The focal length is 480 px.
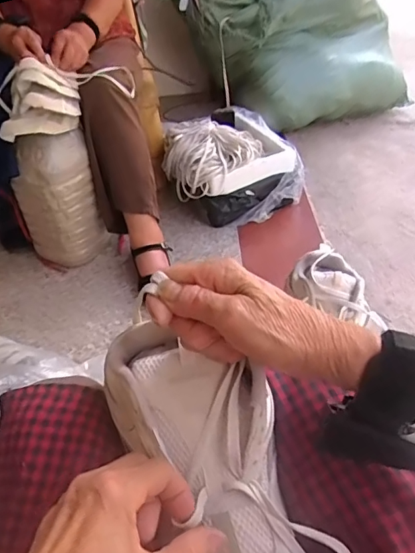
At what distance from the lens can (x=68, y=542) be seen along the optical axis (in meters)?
0.26

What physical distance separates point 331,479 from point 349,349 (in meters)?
0.11

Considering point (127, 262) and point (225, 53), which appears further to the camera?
point (225, 53)

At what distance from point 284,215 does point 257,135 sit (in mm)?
238

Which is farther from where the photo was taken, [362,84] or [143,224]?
[362,84]

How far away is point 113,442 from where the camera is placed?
36.7 cm

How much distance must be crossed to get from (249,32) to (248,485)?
4.620ft

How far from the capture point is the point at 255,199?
1256 mm

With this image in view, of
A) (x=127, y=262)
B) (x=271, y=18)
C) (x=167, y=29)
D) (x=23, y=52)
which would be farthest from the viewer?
(x=167, y=29)

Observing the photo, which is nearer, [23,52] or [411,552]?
[411,552]

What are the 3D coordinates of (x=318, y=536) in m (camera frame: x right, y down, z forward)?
(0.072, 0.168, 0.316)

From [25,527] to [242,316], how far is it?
20.5 cm

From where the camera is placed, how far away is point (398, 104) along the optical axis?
1785 mm

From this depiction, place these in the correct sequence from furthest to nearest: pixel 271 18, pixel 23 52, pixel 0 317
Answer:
pixel 271 18 > pixel 0 317 > pixel 23 52

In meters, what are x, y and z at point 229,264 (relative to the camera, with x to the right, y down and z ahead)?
(0.015, -0.008, 0.319)

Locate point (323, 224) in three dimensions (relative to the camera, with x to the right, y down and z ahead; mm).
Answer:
(307, -138, 1280)

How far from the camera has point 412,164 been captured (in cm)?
154.0

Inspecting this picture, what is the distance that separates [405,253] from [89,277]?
2.577 ft

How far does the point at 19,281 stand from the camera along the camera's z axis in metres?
1.19

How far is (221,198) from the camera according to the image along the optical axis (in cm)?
123.0

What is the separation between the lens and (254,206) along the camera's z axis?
1.27 meters

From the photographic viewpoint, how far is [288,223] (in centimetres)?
131.8

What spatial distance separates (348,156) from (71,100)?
90.9 centimetres
